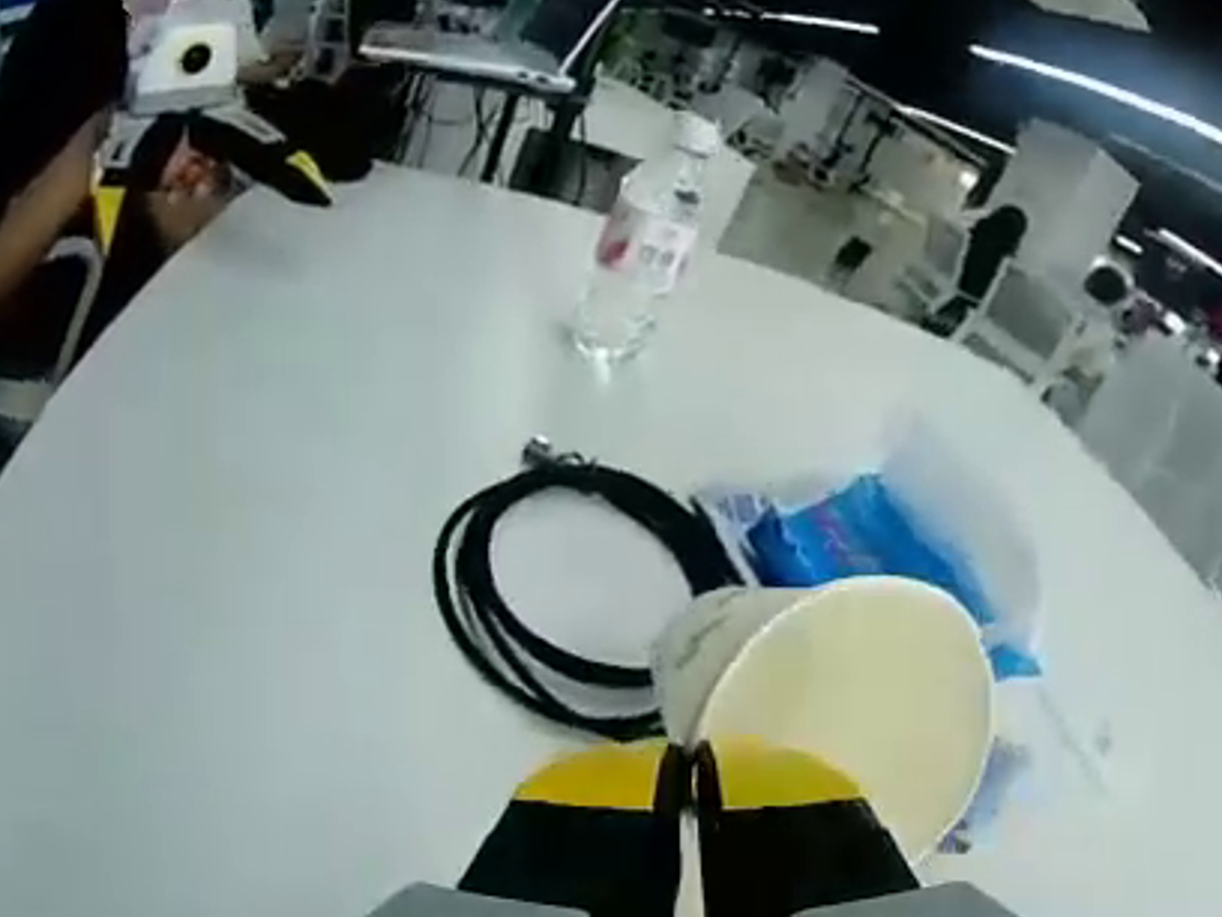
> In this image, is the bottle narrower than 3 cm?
no
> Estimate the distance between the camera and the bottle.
roughly 37.5 cm
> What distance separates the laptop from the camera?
roughly 73.2 cm
